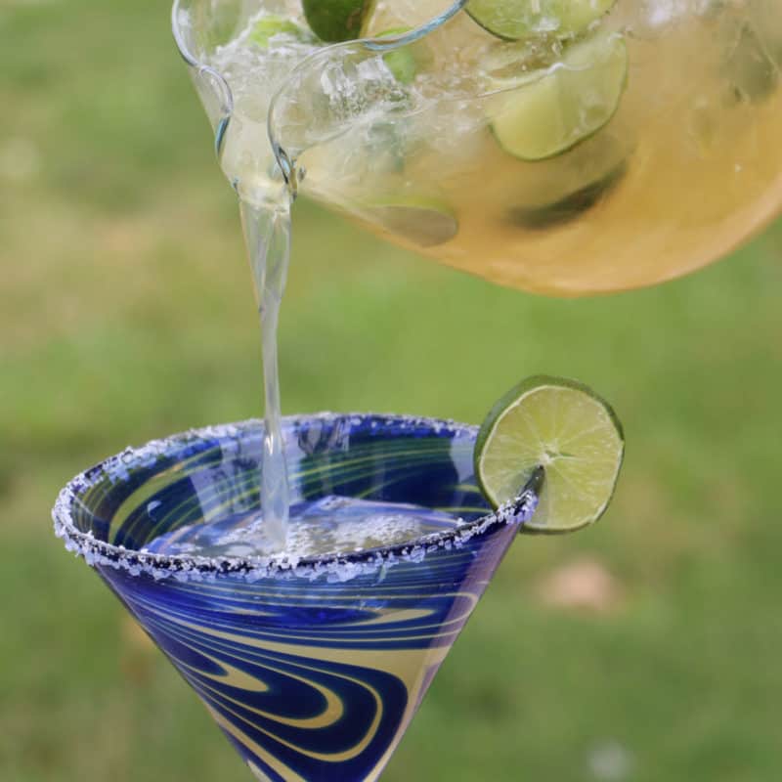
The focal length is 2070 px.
### The lime wedge at pixel (554, 448) vs the spot at (335, 593): is the first one nearer the camera?
no

### The salt rim at pixel (275, 561) closer than 700 mm to the lens?
yes

### Give me the depth of the lime slice in pitcher at pixel (561, 100).
~532 mm

### How far is the spot at (364, 6) from me, looking through this camera?
~544 mm

